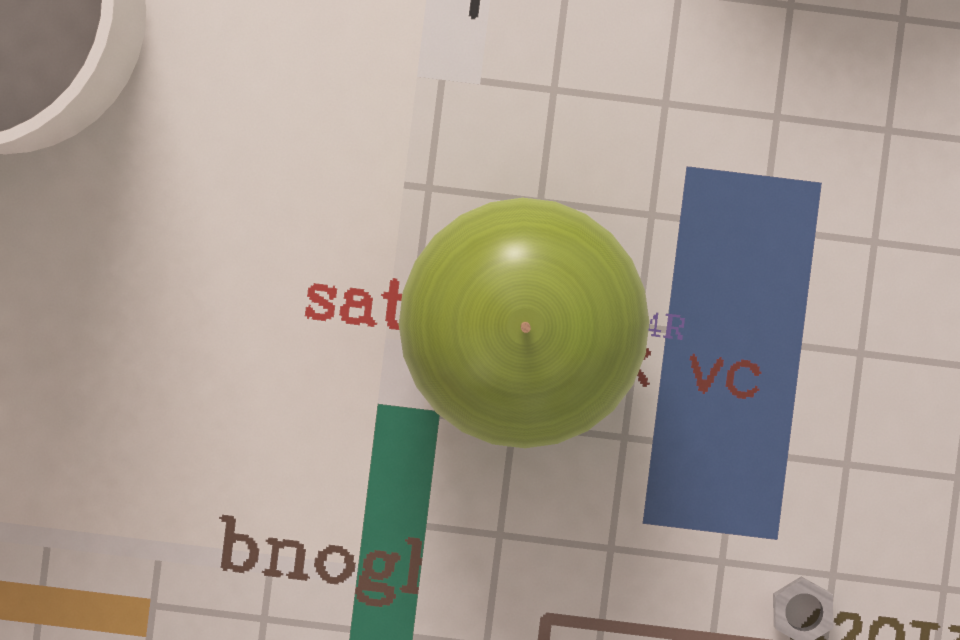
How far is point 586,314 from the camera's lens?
102.3cm

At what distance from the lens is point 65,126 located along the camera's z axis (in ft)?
3.390

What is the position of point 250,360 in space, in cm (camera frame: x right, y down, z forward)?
(-6.4, 1.1, 108.3)

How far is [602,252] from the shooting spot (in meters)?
1.032

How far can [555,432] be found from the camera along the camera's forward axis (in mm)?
1036

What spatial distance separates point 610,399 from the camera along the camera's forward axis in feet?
3.404

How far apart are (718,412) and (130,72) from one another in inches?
7.46

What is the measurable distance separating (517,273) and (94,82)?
0.122 m

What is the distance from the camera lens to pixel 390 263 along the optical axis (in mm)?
1082

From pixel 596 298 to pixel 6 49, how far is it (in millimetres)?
184

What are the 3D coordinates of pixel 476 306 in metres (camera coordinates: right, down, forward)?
(-0.001, -0.004, 1.021)

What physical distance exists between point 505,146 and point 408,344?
7.4 centimetres

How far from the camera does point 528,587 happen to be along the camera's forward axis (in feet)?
3.559

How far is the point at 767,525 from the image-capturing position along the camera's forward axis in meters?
1.084

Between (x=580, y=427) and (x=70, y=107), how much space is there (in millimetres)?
163

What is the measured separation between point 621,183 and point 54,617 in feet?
0.657

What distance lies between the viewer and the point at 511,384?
1.023m

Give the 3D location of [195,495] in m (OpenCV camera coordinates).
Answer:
(-0.080, 0.049, 1.084)
